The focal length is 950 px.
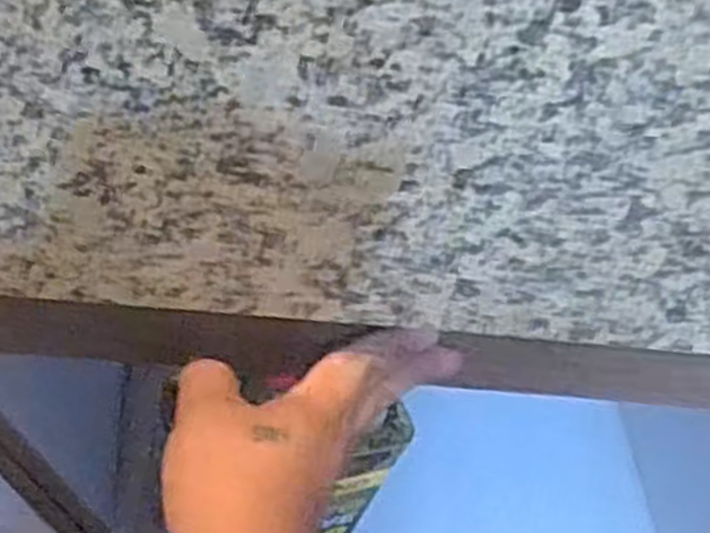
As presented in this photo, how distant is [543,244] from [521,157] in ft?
0.157

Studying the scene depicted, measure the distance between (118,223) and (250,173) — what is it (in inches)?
2.19

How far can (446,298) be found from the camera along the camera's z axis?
1.329ft

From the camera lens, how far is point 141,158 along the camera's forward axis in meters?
0.329

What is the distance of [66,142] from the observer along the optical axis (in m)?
0.320

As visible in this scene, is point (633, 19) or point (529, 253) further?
point (529, 253)

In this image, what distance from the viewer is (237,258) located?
37.4cm

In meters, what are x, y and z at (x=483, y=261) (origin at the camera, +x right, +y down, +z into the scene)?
(0.046, -0.001, 0.389)

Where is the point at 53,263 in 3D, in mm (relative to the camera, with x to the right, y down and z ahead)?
(-121, -1, 365)

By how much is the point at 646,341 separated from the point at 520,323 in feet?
0.184

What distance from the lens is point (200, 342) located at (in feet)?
1.677

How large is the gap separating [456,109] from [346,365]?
5.55 inches

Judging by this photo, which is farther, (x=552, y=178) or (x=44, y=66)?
(x=552, y=178)

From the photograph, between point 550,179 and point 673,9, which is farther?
point 550,179

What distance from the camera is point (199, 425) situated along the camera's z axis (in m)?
0.382

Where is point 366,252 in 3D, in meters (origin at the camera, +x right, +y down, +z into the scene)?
(0.002, -0.005, 0.379)

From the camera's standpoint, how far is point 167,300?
1.276 feet

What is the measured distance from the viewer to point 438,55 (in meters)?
0.311

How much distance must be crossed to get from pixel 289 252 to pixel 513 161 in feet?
0.287

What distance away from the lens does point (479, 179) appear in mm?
355

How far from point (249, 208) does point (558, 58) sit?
0.372 feet
